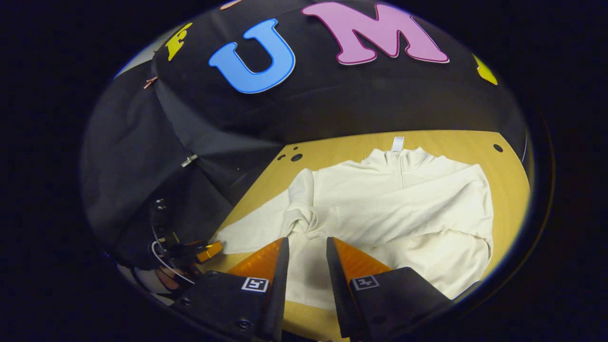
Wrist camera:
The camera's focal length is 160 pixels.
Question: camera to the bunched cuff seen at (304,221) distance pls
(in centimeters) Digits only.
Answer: 32.8

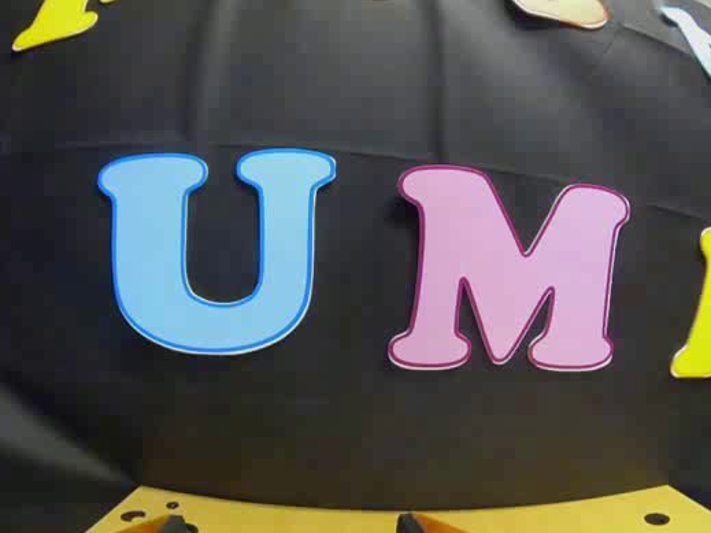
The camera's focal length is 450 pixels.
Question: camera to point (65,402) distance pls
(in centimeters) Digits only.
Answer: 57.7

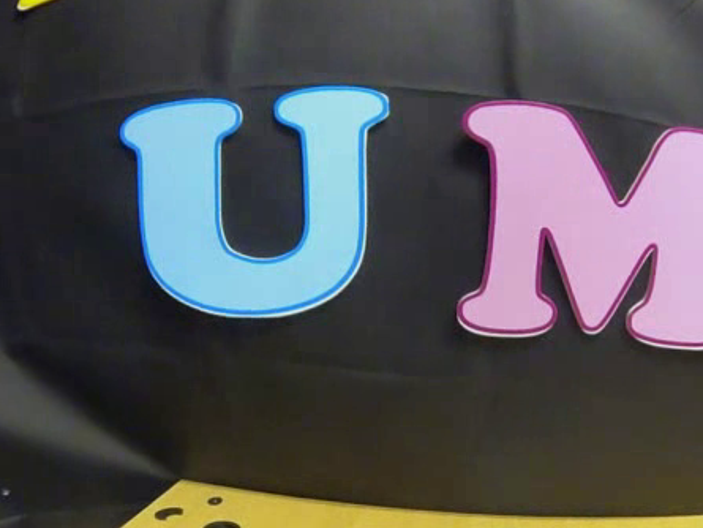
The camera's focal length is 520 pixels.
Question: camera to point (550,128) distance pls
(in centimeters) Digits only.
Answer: 53.7

